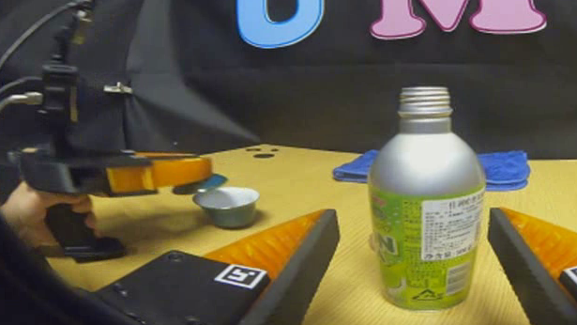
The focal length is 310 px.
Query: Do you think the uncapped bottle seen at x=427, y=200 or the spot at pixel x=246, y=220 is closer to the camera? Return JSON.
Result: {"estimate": "uncapped bottle seen at x=427, y=200"}
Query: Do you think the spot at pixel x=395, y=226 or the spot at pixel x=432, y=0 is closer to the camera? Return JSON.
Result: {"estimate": "spot at pixel x=395, y=226"}
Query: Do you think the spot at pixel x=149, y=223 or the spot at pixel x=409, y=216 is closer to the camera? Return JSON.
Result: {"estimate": "spot at pixel x=409, y=216"}
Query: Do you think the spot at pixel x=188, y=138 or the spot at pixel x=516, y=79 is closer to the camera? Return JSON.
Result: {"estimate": "spot at pixel x=516, y=79"}
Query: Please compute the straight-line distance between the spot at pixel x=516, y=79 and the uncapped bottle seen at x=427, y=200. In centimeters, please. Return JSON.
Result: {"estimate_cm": 51.3}
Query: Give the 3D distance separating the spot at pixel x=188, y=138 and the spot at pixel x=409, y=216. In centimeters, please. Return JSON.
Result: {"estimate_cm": 89.4}
